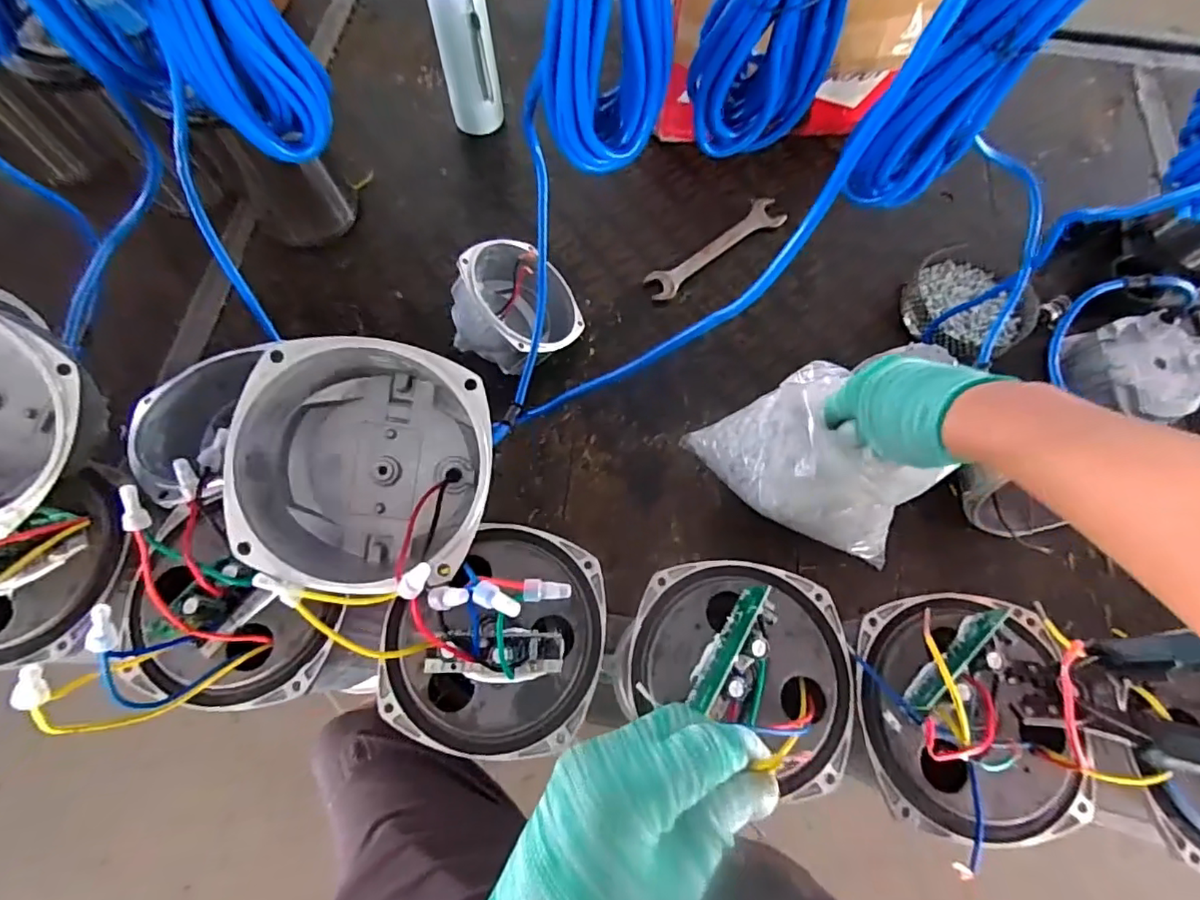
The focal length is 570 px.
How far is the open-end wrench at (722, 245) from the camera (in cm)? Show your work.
Edge pixels: (652, 300), (783, 213)
Actual size across the view ~ 19.8 cm
Apparent size = sqrt((783 - 652)**2 + (300 - 213)**2) = 157 px
Distance from the camera = focal length * actual size / apparent size = 570 * 19.8 / 157 = 71.9 cm
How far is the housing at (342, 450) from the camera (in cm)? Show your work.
Edge pixels: (223, 466), (492, 466)
Actual size across the view ~ 15.9 cm
Apparent size = 492 - 223 = 269 px
Distance from the camera = focal length * actual size / apparent size = 570 * 15.9 / 269 = 33.7 cm
